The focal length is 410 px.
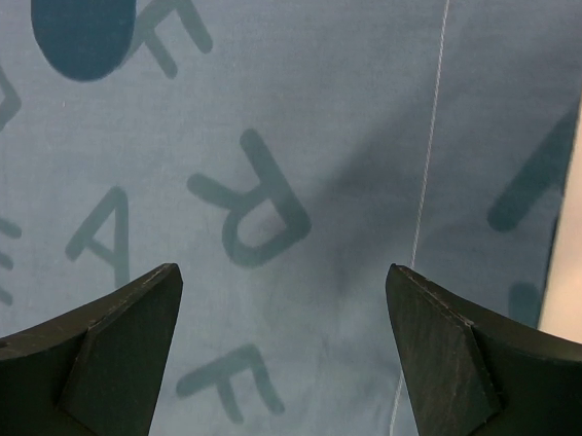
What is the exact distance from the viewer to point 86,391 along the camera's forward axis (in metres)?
0.081

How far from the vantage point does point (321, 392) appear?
0.191 m

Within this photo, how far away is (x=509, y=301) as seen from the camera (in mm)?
158

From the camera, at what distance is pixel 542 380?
0.058m

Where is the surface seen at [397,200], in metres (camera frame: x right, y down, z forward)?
(0.043, -0.007, 0.166)

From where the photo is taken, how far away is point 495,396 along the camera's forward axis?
2.84 inches

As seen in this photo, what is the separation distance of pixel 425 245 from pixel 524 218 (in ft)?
0.121

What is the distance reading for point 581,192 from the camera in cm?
14.5

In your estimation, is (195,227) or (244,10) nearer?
(244,10)

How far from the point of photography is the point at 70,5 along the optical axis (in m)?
0.204

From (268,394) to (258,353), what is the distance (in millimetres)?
22

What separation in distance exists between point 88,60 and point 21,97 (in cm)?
5.5

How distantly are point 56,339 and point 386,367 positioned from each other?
0.140 meters

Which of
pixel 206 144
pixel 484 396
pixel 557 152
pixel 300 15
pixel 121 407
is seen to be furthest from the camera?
pixel 206 144

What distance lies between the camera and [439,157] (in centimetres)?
15.8

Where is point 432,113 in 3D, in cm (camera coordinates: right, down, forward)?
(5.4, -4.0, 15.6)

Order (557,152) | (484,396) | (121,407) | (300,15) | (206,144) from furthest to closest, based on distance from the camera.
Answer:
(206,144) > (300,15) > (557,152) > (121,407) > (484,396)

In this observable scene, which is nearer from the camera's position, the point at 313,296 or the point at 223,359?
the point at 313,296

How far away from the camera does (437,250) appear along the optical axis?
0.536 ft

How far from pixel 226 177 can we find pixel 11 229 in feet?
0.511

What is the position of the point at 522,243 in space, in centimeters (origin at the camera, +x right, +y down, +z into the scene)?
(8.7, 0.9, 15.3)

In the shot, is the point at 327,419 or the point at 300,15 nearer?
the point at 300,15

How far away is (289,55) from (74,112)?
0.125m
